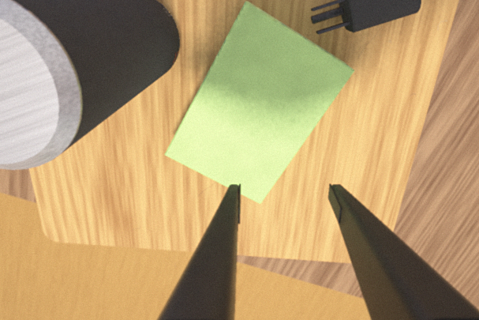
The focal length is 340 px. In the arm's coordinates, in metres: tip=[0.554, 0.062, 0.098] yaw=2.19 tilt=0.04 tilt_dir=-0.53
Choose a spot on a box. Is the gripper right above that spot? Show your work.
Box: pixel (257, 103)
Where the gripper would land: (276, 116)
Offset right in the image ~ -0.011 m
Offset up in the image ~ 0.008 m
Image right, in the arm's axes = (cos(yaw), sin(yaw)) = (cos(2.19), sin(2.19)) = (-0.580, 0.814)
Image up, in the arm's axes = (-sin(yaw), cos(yaw)) = (-0.814, -0.580)
Move = offset right * image right + offset up * image up = -0.011 * (-0.580, 0.814) + 0.008 * (-0.814, -0.580) = (0.000, -0.014) m
Goal = tip + move = (0.554, 0.062) + (0.000, -0.014) = (0.554, 0.048) m
Distance to move = sqrt(0.000**2 + (-0.014)**2) = 0.014 m
Lined up (within 0.02 m)? 0.014 < 0.02, so yes
